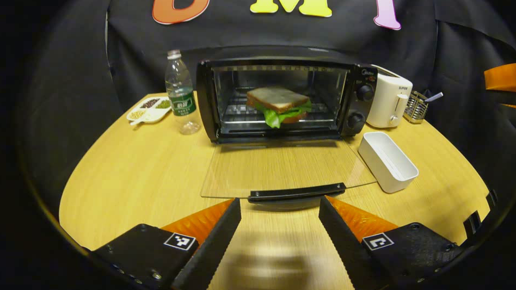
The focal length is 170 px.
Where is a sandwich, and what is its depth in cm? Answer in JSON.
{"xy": [283, 105], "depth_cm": 31.8}
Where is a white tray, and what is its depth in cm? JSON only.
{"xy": [385, 148], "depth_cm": 32.4}
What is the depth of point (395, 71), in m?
0.71
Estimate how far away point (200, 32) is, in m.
0.53
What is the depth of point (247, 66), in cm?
25.4
